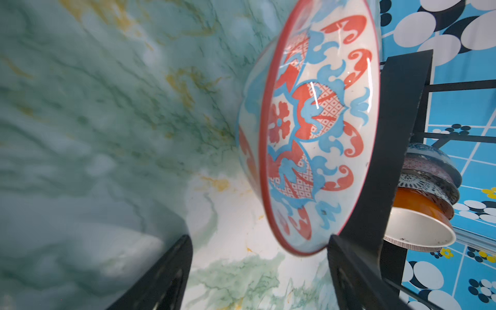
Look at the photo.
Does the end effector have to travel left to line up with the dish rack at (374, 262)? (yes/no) no
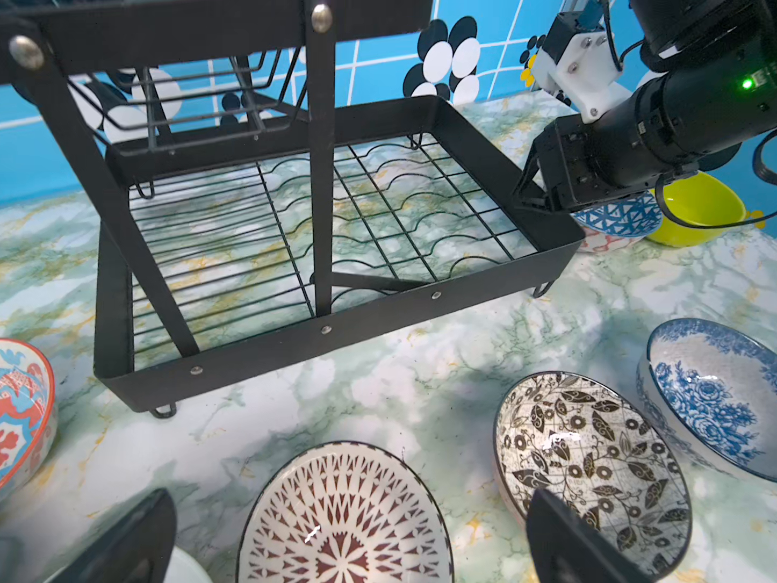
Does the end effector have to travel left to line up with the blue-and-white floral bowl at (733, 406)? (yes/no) no
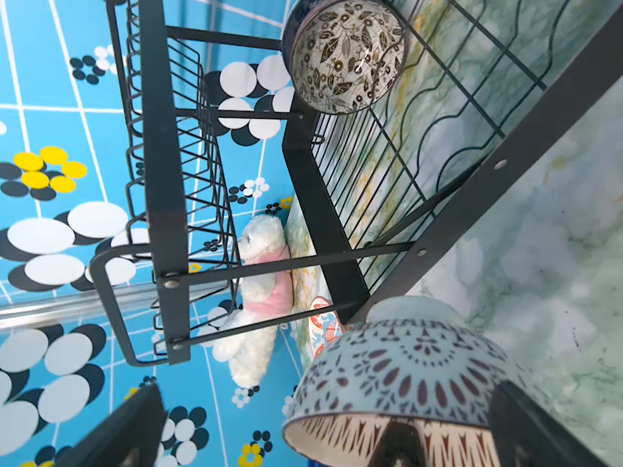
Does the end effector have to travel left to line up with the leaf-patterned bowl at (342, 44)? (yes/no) no
